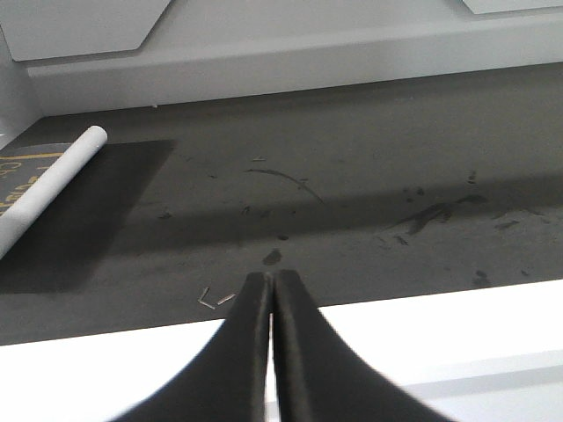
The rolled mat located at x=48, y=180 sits 58.8 centimetres from the camera.
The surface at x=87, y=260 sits 47.1 centimetres from the camera.
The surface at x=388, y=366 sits 30.2 centimetres from the camera.
